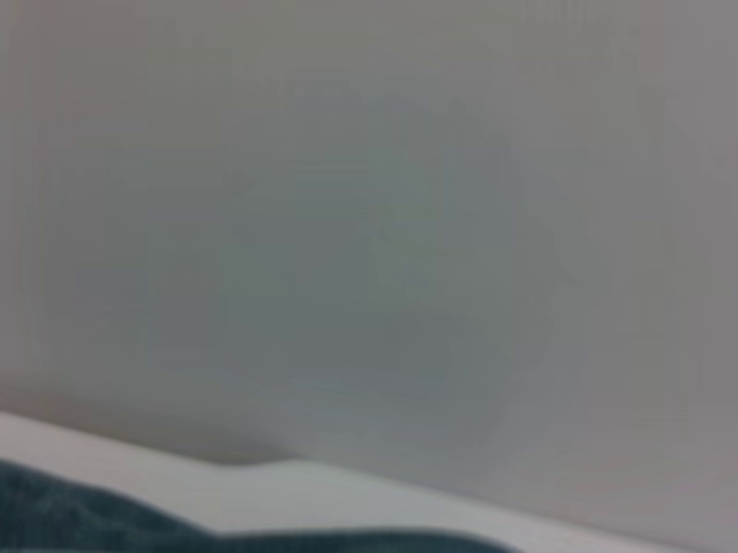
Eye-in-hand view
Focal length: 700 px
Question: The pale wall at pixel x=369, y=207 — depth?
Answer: Around 0.361 m

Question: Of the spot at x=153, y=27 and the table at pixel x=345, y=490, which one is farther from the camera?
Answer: The table at pixel x=345, y=490

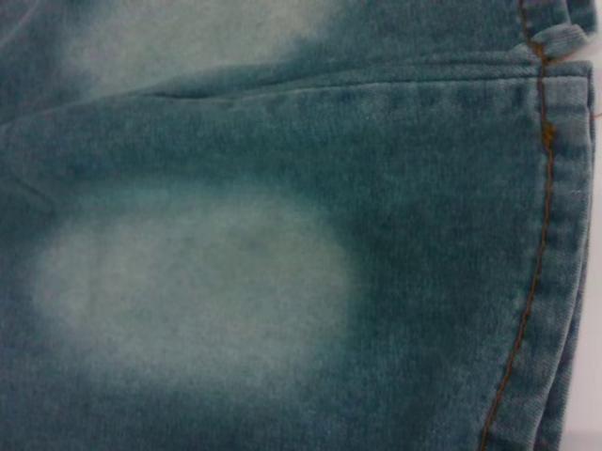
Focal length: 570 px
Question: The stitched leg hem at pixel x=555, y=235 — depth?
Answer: Around 0.199 m

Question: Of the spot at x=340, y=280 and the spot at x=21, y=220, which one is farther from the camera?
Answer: The spot at x=21, y=220

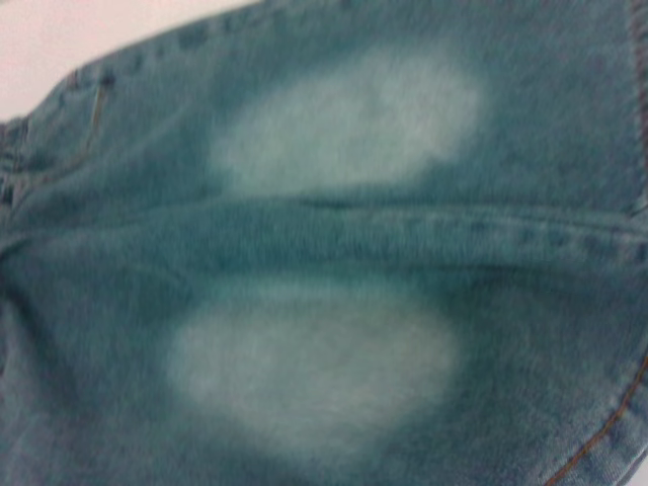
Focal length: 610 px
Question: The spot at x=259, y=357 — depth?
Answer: Around 0.310 m

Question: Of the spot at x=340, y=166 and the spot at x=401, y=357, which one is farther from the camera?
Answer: The spot at x=340, y=166

